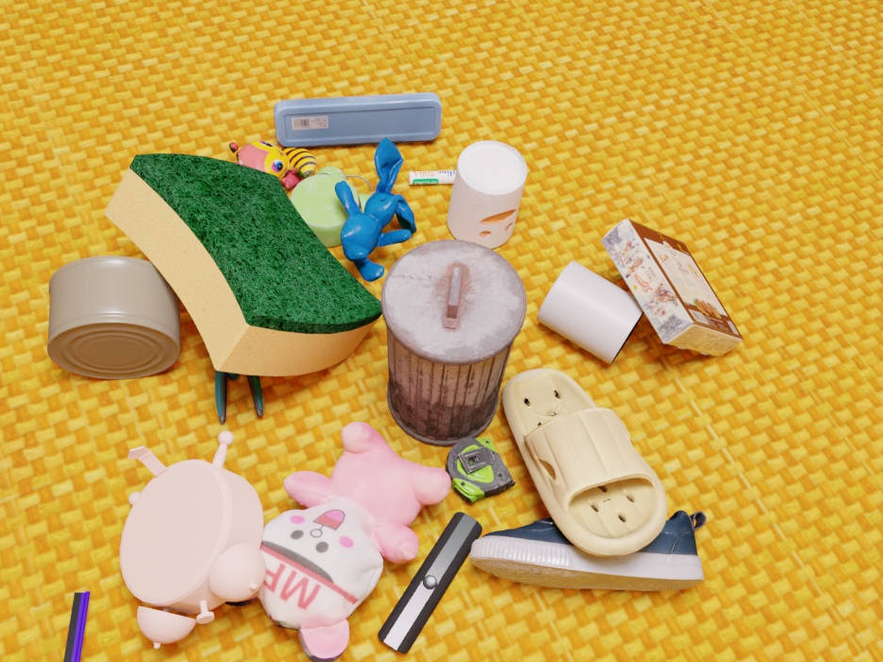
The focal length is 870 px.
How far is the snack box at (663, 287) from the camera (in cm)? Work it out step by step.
Edge pixels: (629, 220), (713, 356)
Physical span across the view ≈ 18.0 cm
Apparent span = √((713 − 629)² + (356 − 220)²) = 160 px
Depth = focal length × physical span ÷ apparent span = 870 × 18.0 ÷ 160 = 97.9 cm
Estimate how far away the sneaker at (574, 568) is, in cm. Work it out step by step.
Edge pixels: (469, 553), (698, 554)
Physical span across the view ≈ 22.1 cm
Apparent span = √((698 − 469)² + (554 − 553)²) = 229 px
Depth = focal length × physical span ÷ apparent span = 870 × 22.1 ÷ 229 = 84.0 cm
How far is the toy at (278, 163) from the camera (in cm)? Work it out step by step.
Edge pixels: (233, 141), (302, 179)
Physical span across the view ≈ 9.6 cm
Apparent span = √((302 − 233)² + (179 − 141)²) = 79 px
Depth = focal length × physical span ÷ apparent span = 870 × 9.6 ÷ 79 = 105.7 cm
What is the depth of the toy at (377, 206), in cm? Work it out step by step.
Edge pixels: (387, 139), (368, 281)
Physical span across the view ≈ 16.1 cm
Apparent span = √((387 − 368)² + (281 − 139)²) = 143 px
Depth = focal length × physical span ÷ apparent span = 870 × 16.1 ÷ 143 = 98.0 cm
